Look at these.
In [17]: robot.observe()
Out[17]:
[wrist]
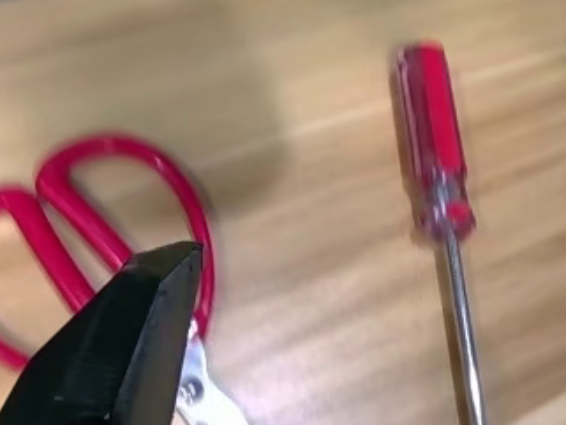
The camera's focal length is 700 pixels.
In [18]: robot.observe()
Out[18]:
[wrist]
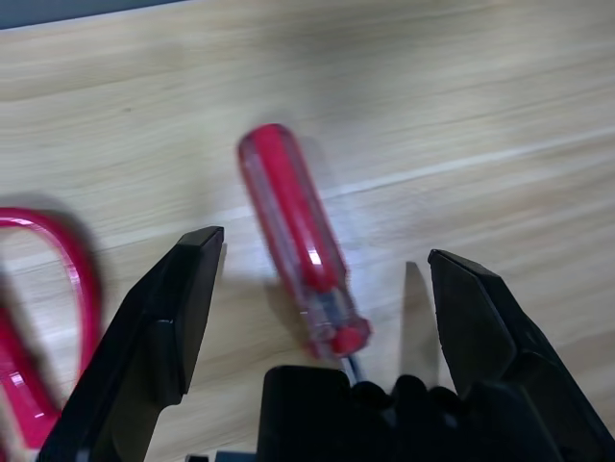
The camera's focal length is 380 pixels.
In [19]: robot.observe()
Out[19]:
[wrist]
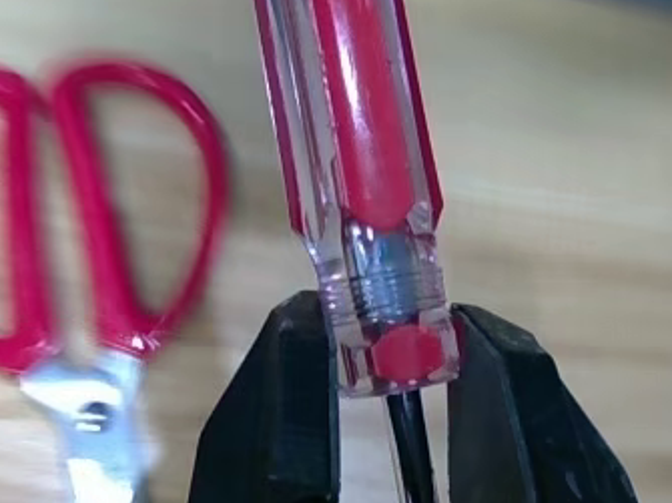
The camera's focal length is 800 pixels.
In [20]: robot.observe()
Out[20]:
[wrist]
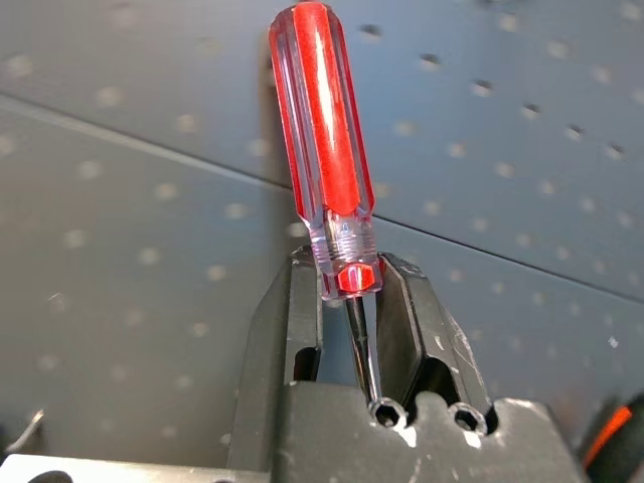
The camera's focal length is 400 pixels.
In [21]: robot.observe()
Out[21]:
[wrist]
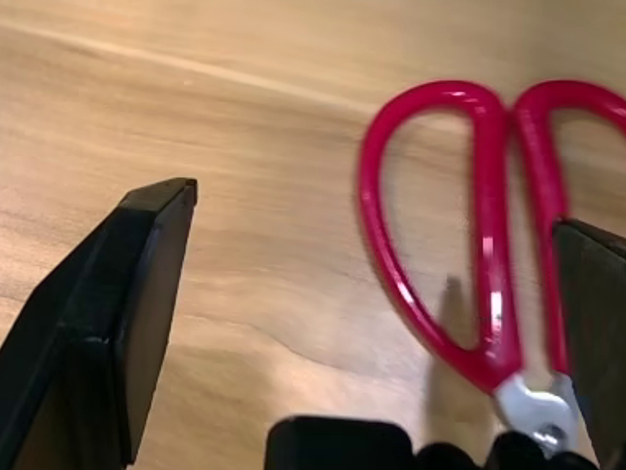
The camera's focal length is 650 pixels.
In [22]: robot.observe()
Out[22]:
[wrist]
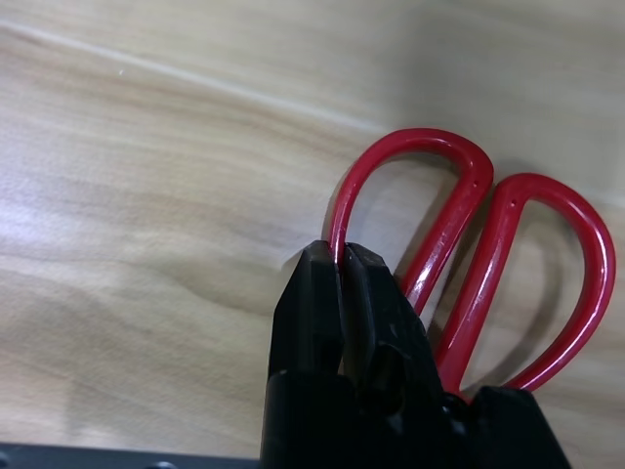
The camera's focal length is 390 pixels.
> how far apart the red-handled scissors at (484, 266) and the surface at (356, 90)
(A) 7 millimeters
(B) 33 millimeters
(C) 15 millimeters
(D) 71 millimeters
(D) 71 millimeters
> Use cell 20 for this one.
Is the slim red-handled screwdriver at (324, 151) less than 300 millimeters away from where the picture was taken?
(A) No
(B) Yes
(B) Yes
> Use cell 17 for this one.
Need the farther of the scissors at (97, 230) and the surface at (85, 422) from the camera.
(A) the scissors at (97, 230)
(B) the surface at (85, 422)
(A) the scissors at (97, 230)
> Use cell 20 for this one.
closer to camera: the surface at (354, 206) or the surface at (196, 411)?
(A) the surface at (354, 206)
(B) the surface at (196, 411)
(A) the surface at (354, 206)
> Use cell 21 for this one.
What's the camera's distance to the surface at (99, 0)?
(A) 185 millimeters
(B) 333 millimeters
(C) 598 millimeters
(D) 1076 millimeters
(A) 185 millimeters
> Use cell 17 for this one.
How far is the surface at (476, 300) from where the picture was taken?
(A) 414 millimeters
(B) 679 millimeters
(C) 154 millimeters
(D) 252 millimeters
(D) 252 millimeters
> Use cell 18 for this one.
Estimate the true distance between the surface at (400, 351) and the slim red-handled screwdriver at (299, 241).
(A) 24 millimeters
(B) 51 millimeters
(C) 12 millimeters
(B) 51 millimeters
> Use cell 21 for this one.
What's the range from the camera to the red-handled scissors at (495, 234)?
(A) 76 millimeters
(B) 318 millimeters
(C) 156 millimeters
(C) 156 millimeters
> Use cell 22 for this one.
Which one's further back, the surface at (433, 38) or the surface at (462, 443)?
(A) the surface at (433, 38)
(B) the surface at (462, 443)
(A) the surface at (433, 38)
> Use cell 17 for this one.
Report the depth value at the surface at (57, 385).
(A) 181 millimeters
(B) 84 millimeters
(B) 84 millimeters
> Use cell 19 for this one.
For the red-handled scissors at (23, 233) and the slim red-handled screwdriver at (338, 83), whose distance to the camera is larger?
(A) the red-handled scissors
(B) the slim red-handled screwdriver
(A) the red-handled scissors
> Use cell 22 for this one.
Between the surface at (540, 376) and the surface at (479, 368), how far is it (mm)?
17 millimeters
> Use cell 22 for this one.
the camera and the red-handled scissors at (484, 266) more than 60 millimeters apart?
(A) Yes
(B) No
(A) Yes
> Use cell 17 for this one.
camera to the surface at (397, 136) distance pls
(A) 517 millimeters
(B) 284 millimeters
(B) 284 millimeters
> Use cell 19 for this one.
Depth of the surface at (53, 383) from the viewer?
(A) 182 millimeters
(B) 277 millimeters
(A) 182 millimeters
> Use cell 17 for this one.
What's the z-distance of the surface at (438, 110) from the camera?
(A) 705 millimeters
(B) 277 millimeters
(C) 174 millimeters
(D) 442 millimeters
(B) 277 millimeters
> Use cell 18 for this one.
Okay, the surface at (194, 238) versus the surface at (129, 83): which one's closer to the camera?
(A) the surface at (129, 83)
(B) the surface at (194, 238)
(B) the surface at (194, 238)
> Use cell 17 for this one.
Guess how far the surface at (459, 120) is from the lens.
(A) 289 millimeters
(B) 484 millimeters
(A) 289 millimeters
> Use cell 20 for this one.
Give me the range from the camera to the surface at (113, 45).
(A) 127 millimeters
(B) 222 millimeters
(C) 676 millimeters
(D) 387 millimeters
(A) 127 millimeters
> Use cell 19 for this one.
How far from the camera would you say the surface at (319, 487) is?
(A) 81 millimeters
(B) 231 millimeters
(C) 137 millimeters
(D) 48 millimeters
(A) 81 millimeters
